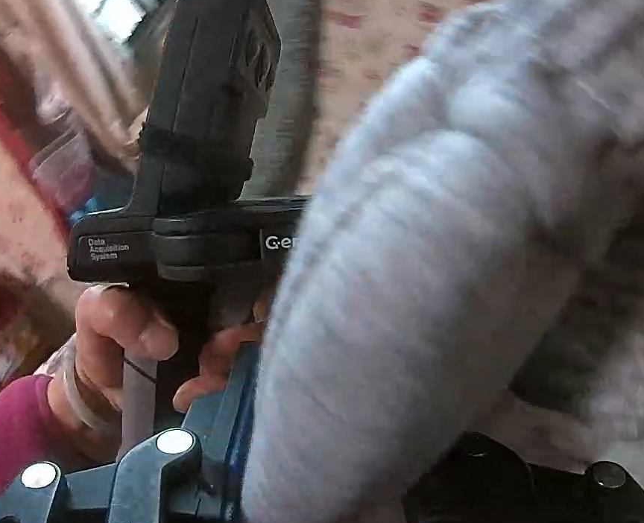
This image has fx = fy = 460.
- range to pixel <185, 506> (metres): 0.07
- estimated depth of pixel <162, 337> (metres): 0.14
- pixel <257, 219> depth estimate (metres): 0.14
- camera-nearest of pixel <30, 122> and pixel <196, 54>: pixel <196, 54>
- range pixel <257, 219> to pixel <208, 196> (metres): 0.02
